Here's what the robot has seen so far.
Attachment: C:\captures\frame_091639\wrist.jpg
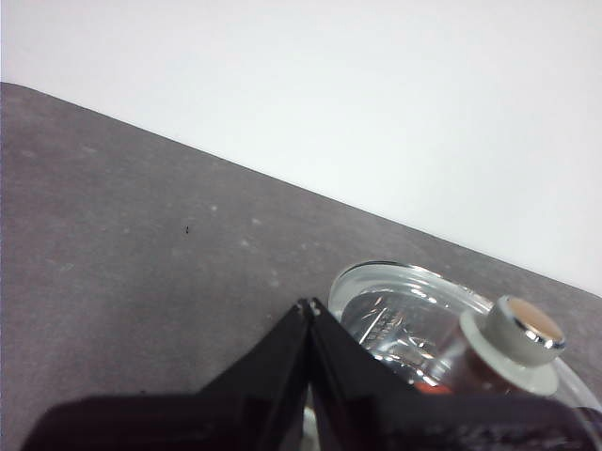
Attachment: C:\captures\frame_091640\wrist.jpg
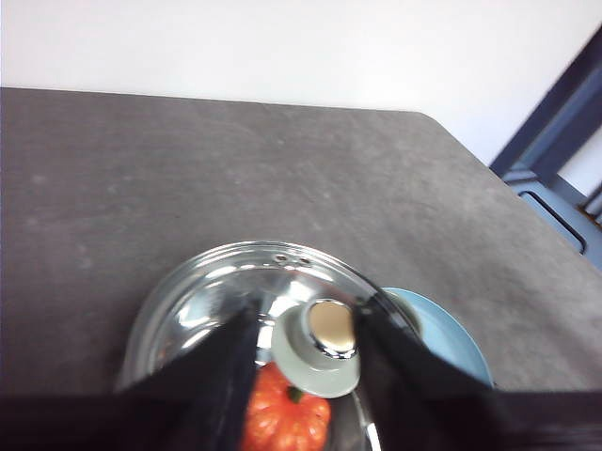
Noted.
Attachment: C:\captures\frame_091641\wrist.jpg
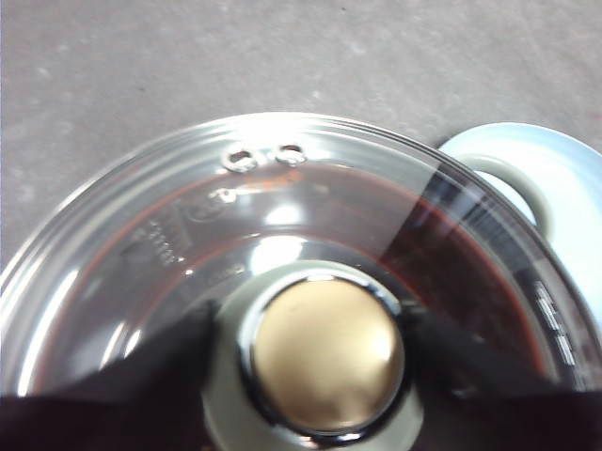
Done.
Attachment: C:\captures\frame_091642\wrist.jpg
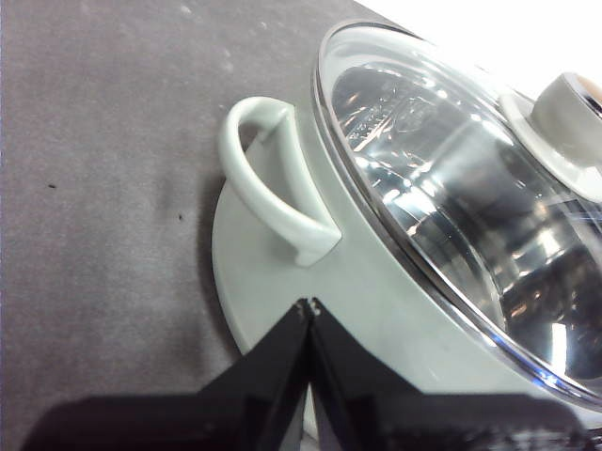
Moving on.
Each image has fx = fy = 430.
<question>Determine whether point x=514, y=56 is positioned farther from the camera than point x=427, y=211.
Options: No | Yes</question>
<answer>Yes</answer>
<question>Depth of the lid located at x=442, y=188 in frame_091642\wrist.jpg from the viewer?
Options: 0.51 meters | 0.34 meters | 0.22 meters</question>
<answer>0.34 meters</answer>
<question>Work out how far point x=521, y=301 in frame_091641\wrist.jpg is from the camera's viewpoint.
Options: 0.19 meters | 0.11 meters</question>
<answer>0.19 meters</answer>
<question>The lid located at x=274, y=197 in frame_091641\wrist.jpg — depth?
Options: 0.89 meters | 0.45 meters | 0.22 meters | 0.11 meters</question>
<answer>0.22 meters</answer>
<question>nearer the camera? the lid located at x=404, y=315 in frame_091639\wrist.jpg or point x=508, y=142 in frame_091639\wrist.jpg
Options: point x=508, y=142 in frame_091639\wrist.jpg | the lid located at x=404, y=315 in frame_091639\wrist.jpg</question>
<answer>the lid located at x=404, y=315 in frame_091639\wrist.jpg</answer>
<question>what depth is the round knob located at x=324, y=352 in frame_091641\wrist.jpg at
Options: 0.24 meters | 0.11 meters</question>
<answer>0.11 meters</answer>
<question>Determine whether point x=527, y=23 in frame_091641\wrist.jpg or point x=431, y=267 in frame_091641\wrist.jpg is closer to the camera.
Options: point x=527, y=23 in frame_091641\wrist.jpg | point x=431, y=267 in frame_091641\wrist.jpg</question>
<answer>point x=431, y=267 in frame_091641\wrist.jpg</answer>
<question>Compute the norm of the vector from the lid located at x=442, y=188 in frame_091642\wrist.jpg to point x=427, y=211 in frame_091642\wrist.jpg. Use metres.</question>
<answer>0.02 meters</answer>
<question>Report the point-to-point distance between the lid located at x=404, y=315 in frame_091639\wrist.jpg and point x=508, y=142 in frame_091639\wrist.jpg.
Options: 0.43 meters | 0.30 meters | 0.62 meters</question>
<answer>0.62 meters</answer>
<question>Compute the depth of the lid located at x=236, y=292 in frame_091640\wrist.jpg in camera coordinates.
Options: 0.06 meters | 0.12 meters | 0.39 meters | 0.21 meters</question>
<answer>0.39 meters</answer>
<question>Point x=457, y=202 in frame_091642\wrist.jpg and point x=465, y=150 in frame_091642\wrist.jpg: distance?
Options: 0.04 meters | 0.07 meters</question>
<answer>0.04 meters</answer>
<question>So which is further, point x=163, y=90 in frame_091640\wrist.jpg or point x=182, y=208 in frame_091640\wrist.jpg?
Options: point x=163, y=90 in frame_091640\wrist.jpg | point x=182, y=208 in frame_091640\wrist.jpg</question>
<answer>point x=163, y=90 in frame_091640\wrist.jpg</answer>
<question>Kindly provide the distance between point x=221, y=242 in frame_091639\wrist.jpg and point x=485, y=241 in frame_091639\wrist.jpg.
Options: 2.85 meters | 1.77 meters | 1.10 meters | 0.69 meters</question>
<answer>0.69 meters</answer>
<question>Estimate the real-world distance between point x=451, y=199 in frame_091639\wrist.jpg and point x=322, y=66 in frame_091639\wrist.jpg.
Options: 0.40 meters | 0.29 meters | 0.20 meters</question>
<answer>0.40 meters</answer>
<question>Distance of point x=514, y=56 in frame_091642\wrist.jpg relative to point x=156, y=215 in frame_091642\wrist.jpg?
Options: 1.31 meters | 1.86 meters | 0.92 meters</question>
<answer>0.92 meters</answer>
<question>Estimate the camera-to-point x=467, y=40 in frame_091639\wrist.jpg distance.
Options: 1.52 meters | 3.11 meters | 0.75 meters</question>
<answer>0.75 meters</answer>
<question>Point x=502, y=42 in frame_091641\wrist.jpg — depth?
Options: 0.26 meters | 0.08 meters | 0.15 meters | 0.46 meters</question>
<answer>0.46 meters</answer>
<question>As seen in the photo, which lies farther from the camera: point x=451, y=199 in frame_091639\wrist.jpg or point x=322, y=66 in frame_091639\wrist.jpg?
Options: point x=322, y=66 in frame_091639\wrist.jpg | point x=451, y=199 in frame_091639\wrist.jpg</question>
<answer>point x=451, y=199 in frame_091639\wrist.jpg</answer>
